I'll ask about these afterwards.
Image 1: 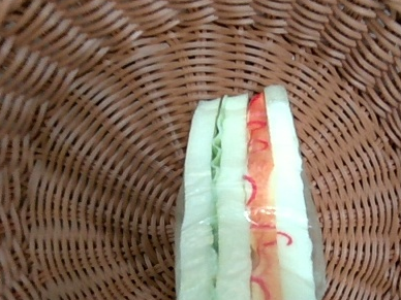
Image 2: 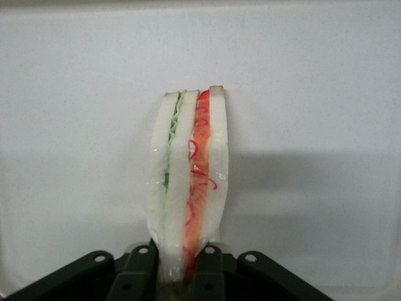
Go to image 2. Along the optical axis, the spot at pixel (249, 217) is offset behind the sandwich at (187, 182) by 8.4 centimeters.
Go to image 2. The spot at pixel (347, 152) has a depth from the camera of 19.9 centimeters.
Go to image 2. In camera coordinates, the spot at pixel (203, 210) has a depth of 12.4 centimeters.
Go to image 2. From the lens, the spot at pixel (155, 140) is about 14.8 centimeters away.
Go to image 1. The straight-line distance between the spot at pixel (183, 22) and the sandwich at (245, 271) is 14.1 centimeters.
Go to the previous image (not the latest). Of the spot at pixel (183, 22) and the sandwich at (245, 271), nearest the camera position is the sandwich at (245, 271).
